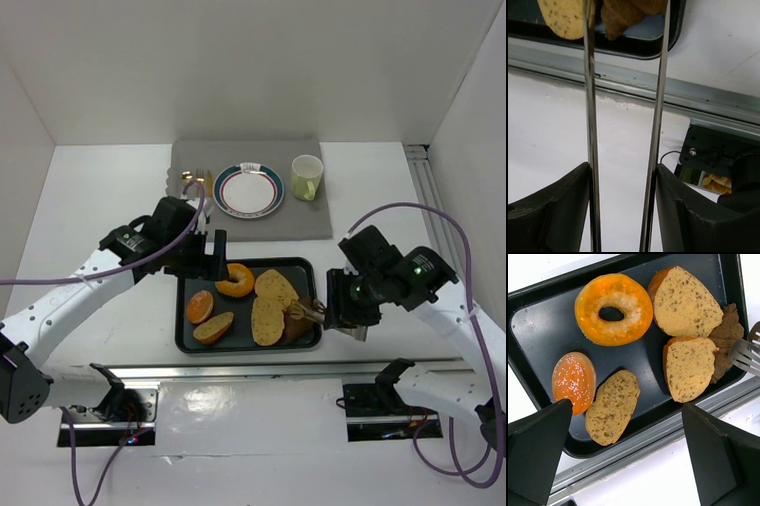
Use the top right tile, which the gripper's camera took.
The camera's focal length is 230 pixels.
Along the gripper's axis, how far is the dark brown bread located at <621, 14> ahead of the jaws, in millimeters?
155 millimeters.
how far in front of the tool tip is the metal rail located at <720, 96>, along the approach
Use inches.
It's 5.6 inches.
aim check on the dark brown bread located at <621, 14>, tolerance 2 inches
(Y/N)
Y
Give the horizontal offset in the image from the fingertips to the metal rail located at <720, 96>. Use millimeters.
I'd say 114 millimeters right.
